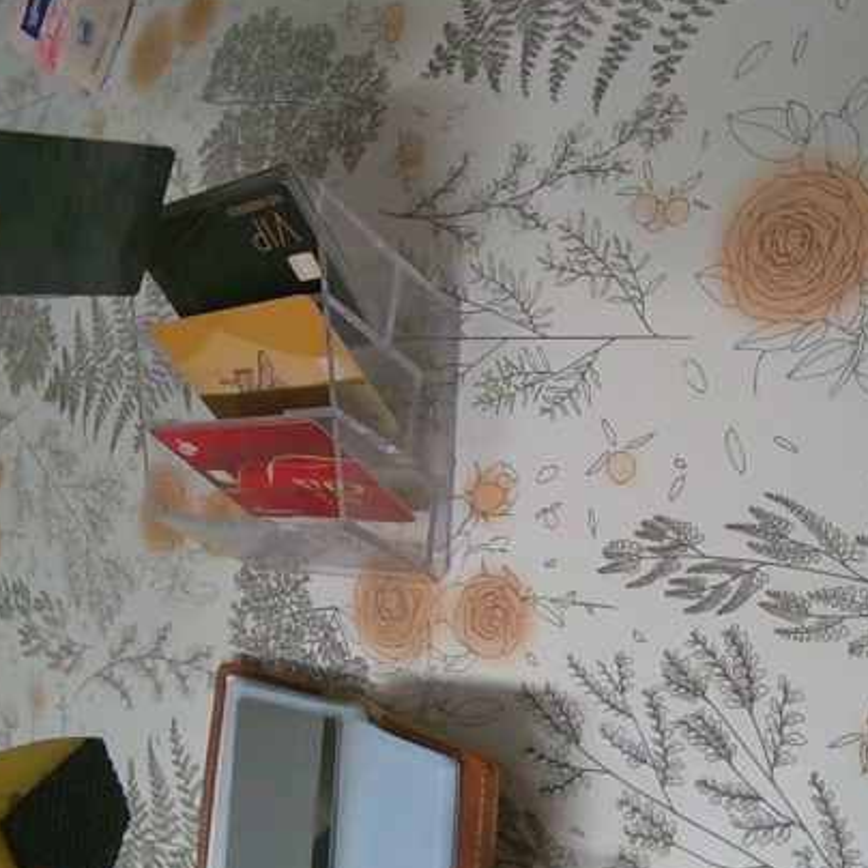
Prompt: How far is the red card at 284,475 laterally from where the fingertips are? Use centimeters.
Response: From here, 8.0 cm left.

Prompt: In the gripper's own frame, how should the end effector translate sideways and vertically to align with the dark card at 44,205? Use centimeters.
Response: Move 12.4 cm left and 3.9 cm up.

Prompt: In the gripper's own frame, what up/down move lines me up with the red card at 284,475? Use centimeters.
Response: You'd move 5.6 cm down.

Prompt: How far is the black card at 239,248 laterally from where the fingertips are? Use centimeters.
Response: From here, 8.9 cm left.

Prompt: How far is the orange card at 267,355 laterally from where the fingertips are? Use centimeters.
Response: From here, 8.3 cm left.

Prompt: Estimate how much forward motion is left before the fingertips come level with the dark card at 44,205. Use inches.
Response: 6.1 in along the approach axis.

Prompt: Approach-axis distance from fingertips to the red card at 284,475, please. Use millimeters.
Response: That'd be 186 mm.

